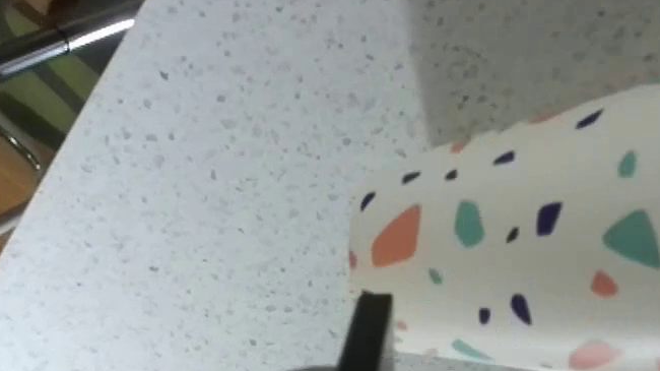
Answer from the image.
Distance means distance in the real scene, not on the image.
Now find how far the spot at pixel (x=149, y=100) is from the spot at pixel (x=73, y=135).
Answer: About 43 mm.
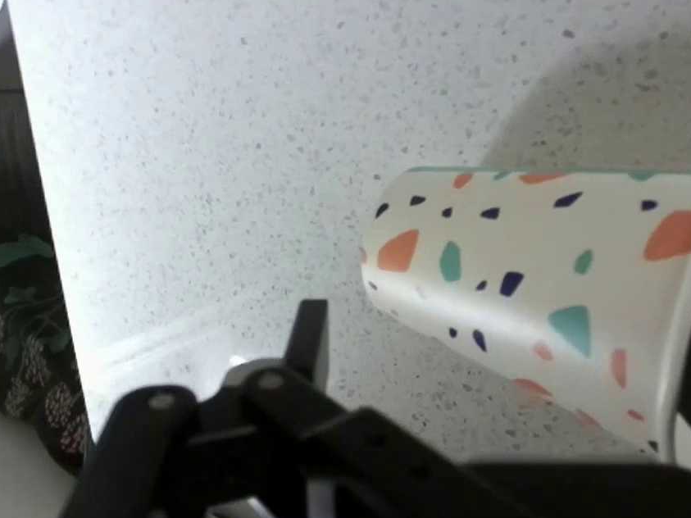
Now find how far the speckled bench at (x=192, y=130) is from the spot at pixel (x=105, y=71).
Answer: About 84 mm.
